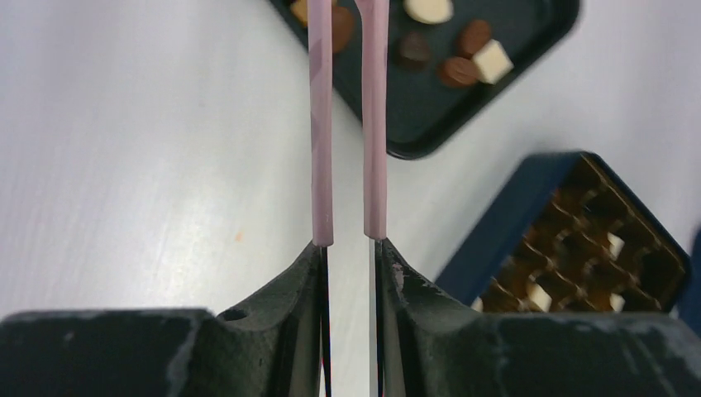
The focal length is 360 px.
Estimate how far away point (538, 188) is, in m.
0.29
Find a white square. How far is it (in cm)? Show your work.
Location: (493, 62)
Edges: (480, 50), (502, 76)
Size in the image = √((502 - 480)² + (76 - 50)²) = 34 px
True size ≈ 3.0 cm
Depth = focal length · true size / size in the image = 360 · 3.0 / 34 = 31.8 cm
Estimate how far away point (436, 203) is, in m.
0.32
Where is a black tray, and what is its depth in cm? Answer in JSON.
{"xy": [429, 107], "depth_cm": 30.9}
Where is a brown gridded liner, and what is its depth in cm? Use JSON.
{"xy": [563, 260], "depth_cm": 32.5}
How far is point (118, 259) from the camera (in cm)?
25.5
